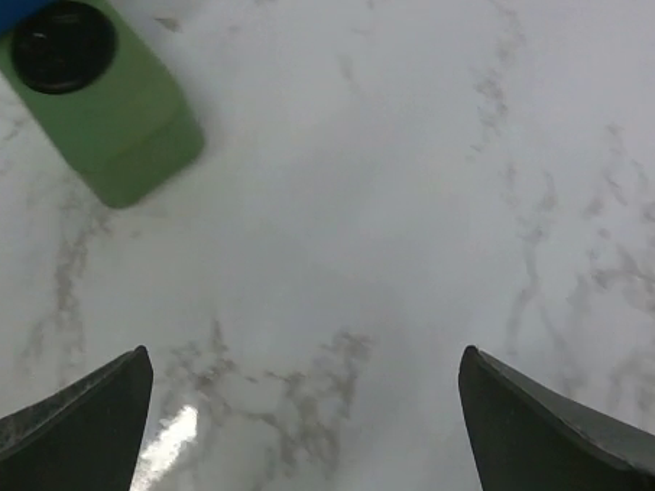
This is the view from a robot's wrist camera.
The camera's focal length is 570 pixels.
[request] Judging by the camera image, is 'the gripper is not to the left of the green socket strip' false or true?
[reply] true
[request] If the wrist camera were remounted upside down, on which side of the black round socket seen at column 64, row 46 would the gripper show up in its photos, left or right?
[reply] left
